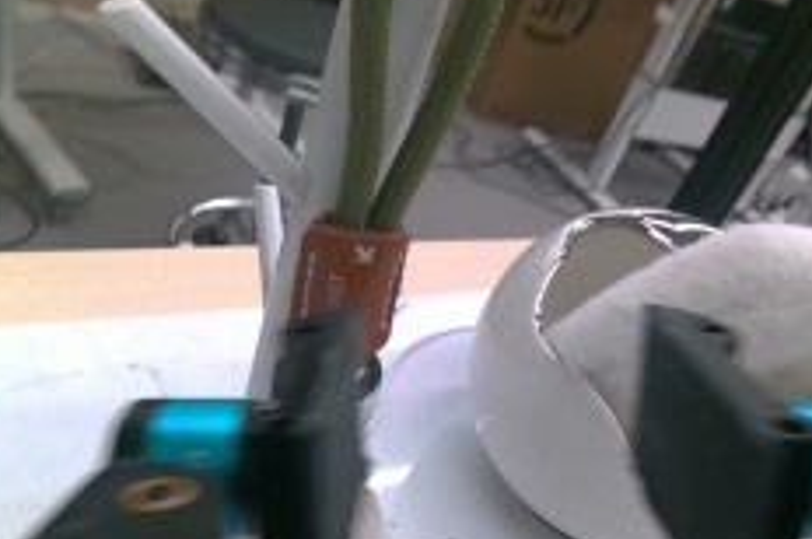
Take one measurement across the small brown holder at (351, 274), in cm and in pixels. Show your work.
True size ~ 2.2 cm
Edges: (298, 279), (398, 296)
Apparent size = sqrt((398 - 298)**2 + (296 - 279)**2) = 101 px
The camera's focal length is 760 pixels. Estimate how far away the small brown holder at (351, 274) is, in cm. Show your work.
Distance from the camera = focal length * true size / apparent size = 760 * 2.2 / 101 = 16.6 cm
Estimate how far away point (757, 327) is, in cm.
20.5
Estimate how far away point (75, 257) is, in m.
0.352
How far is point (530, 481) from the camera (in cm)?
25.5
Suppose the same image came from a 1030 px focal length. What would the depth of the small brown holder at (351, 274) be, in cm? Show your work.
Distance from the camera = focal length * true size / apparent size = 1030 * 2.2 / 101 = 22.4 cm
